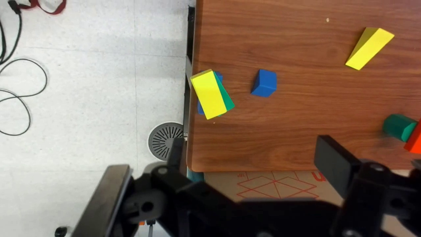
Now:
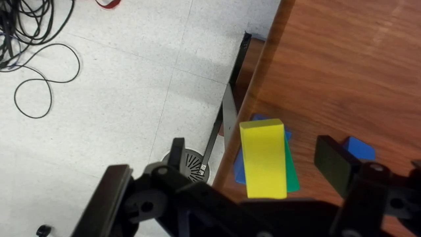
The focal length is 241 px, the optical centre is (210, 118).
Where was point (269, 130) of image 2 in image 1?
[206, 76]
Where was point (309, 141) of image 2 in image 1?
[237, 79]
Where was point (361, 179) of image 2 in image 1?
on the gripper
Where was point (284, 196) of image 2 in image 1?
[225, 110]
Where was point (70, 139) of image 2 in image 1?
[59, 144]
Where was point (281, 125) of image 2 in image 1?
[212, 71]
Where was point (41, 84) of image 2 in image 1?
[14, 102]
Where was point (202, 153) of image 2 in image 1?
[181, 122]
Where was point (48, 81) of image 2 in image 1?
[20, 97]
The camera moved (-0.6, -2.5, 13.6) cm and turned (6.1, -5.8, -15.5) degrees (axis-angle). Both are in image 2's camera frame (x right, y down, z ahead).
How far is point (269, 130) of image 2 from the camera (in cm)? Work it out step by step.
In image 1: (206, 76)
Lens distortion: small
Corrected for the turn = (206, 76) rotated by (-6.1, 5.8, 15.5) degrees = (238, 105)
Parallax in x = 238 - 269 = -31 px
Pixels from centre = 238 - 210 = 28 px
Depth = (focal length * move right - pixels from centre * move ahead) / parallax = (241 * (-0.6) - 28 * 13.6) / (-31) = (-144.6 - 380.8) / (-31) = -525.4 / (-31) = 16.9 cm
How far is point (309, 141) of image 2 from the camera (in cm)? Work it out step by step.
In image 1: (237, 79)
Lens distortion: small
Corrected for the turn = (237, 79) rotated by (-6.1, 5.8, 15.5) degrees = (268, 116)
Parallax in x = 268 - 309 = -41 px
Pixels from centre = 268 - 210 = 58 px
Depth = (focal length * move right - pixels from centre * move ahead) / parallax = (241 * (-0.6) - 58 * 13.6) / (-41) = (-144.6 - 788.8) / (-41) = -933.4 / (-41) = 22.8 cm
